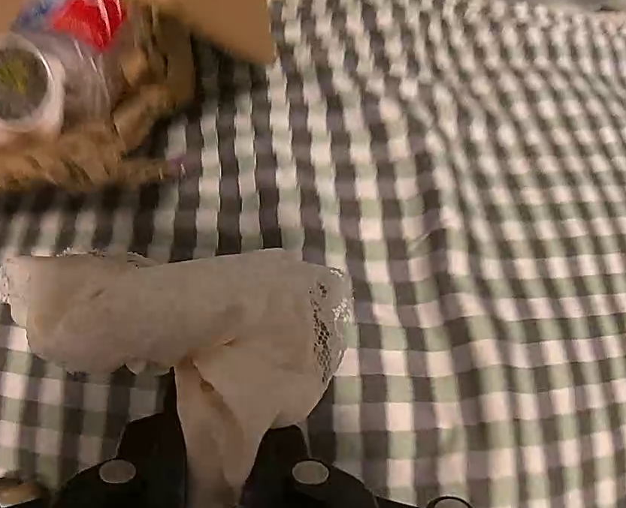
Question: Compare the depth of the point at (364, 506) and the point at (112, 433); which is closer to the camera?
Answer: point at (364, 506)

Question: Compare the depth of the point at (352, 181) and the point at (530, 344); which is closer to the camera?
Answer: point at (530, 344)

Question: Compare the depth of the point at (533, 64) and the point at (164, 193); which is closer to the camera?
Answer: point at (164, 193)

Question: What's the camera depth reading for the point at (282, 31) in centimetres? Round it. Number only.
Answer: 25

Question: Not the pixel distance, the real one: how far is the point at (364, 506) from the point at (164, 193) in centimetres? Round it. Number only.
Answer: 16

